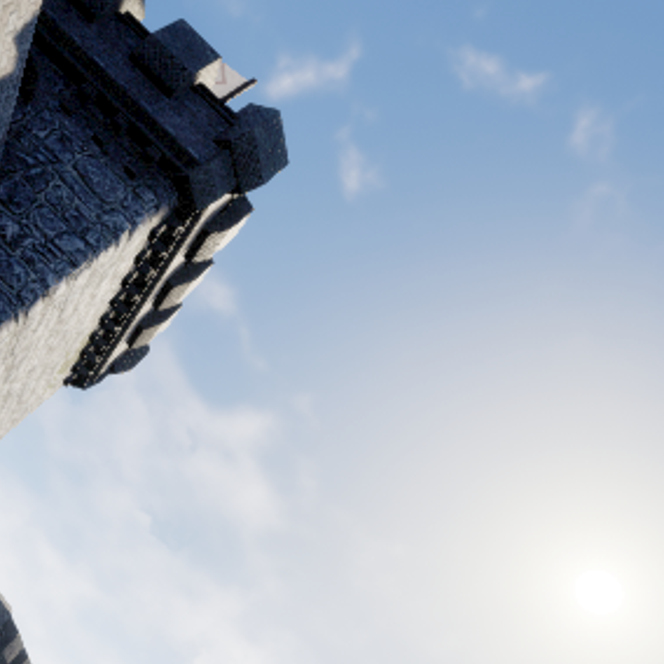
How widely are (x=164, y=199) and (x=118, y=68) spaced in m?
3.27

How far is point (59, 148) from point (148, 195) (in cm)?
213

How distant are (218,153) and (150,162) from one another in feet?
5.42

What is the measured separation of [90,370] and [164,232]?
301 inches

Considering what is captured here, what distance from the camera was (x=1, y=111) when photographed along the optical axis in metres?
12.5

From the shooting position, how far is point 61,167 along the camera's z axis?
605 inches

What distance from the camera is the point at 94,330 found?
67.2ft

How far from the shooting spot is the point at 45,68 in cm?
1634

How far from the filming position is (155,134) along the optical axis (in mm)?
16745

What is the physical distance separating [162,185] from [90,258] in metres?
2.77

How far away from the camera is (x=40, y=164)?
49.5 ft

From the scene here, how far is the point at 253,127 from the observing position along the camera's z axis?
1761cm

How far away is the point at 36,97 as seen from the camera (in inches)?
622

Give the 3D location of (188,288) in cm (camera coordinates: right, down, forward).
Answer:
(-438, -124, 2167)

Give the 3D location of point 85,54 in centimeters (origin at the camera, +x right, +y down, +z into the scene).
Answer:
(-567, -621, 1660)

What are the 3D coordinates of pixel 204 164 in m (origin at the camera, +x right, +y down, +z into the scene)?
(-3.01, -3.70, 16.84)

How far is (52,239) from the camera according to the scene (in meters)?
14.4

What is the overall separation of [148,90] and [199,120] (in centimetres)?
135
